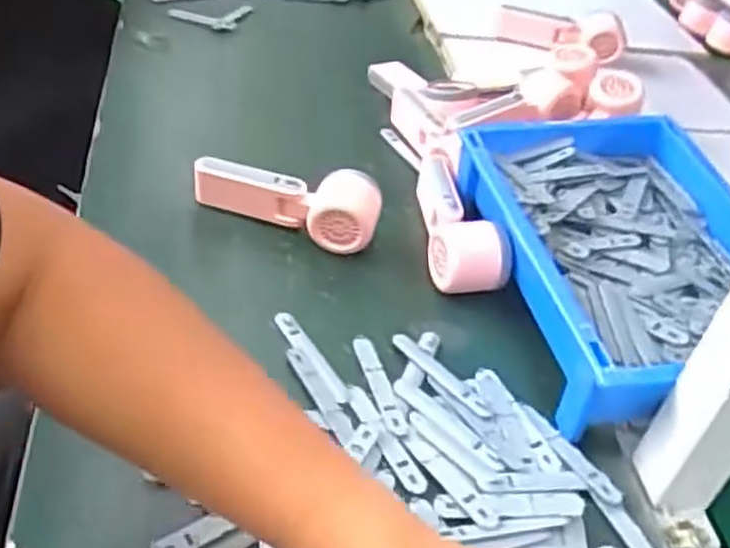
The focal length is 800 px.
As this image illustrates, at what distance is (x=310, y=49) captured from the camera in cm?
107.8

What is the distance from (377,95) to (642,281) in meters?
0.47

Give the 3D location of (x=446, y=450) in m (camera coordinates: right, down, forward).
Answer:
(0.055, 0.119, 0.554)

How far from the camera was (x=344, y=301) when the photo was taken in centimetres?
65.8

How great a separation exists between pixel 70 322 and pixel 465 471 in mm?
287

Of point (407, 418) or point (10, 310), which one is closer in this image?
point (10, 310)

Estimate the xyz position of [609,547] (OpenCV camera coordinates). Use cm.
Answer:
(15.2, 17.0, 51.6)

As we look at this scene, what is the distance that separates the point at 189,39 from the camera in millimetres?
1003

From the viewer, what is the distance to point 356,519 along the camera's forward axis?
1.197 feet

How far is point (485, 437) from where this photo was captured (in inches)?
22.29

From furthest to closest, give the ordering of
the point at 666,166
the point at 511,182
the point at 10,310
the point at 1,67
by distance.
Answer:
the point at 1,67 → the point at 666,166 → the point at 511,182 → the point at 10,310

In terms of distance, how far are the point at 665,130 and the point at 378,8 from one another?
21.59 inches

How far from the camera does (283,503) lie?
367 mm

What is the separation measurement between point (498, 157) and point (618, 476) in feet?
1.01

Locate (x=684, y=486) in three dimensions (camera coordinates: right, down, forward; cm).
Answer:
(20.7, 13.7, 53.7)

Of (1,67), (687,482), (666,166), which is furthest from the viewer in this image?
(1,67)

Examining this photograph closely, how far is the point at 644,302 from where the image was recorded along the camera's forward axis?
0.62 metres

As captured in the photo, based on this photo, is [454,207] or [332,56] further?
[332,56]

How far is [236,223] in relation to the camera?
0.73m

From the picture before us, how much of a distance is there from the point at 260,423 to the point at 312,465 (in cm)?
3.1

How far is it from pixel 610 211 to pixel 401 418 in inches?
10.98

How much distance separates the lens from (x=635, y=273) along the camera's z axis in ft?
2.14
